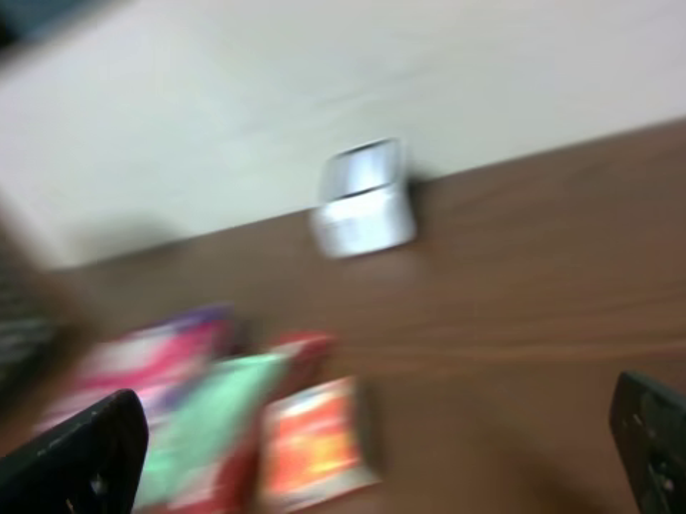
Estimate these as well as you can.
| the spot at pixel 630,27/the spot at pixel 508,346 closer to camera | The spot at pixel 508,346 |
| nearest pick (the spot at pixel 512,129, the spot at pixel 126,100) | The spot at pixel 512,129 |
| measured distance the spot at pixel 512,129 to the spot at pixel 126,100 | 22in |
